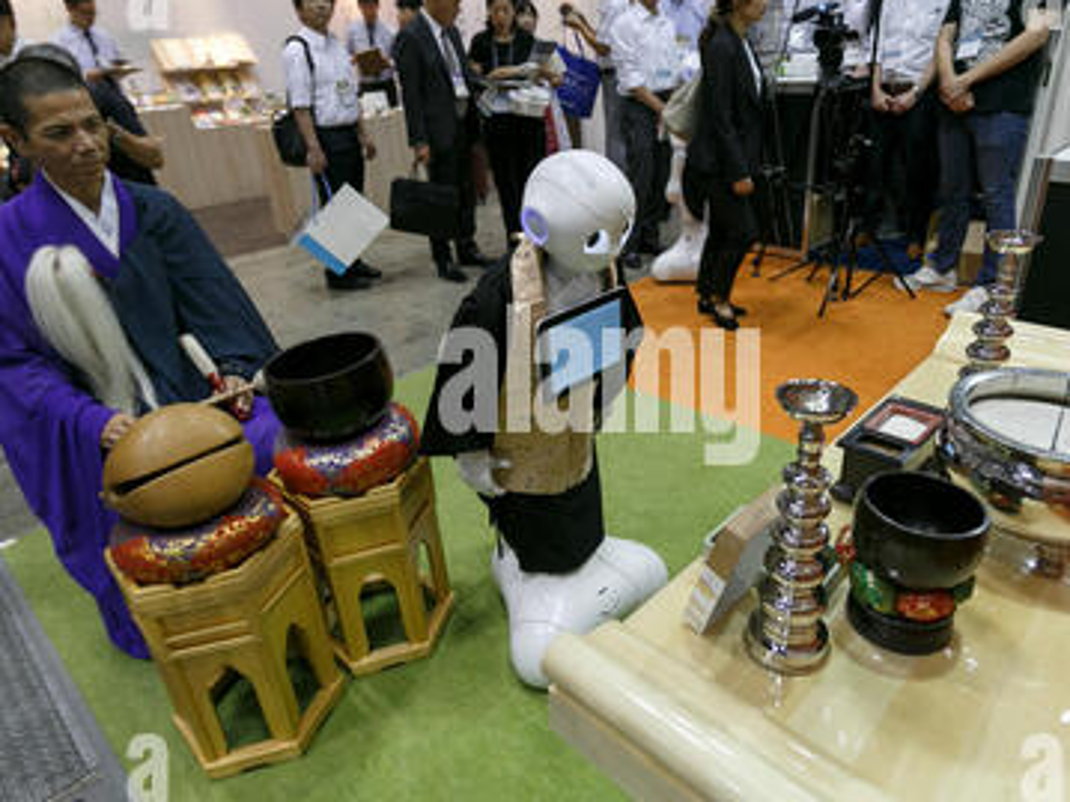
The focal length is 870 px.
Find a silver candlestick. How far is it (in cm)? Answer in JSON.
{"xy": [800, 541], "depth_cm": 113.5}
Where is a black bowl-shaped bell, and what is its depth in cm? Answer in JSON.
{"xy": [919, 532], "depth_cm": 108.3}
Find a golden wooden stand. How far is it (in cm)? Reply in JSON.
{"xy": [242, 648], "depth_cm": 182.3}
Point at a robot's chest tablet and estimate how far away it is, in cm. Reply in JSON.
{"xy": [582, 341], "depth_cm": 160.8}
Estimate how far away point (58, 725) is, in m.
2.123
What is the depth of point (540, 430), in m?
1.907
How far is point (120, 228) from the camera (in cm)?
210.5
